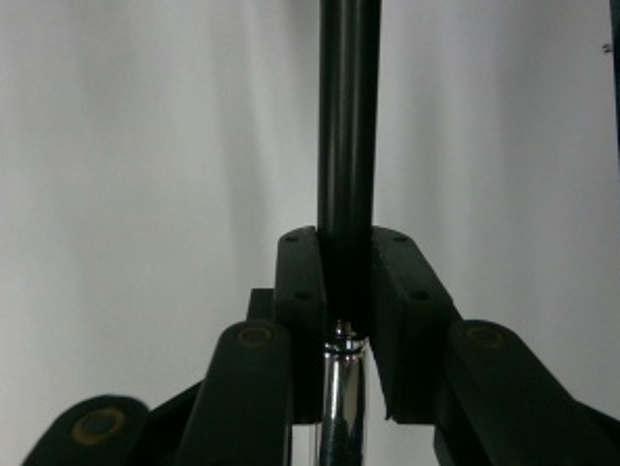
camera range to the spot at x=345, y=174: 80 mm
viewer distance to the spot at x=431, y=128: 166 mm
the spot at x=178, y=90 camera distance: 172 mm
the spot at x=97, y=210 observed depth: 182 mm
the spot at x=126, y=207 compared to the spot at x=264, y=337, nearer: The spot at x=264, y=337
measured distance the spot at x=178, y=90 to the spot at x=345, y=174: 116 mm
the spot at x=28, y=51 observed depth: 175 mm
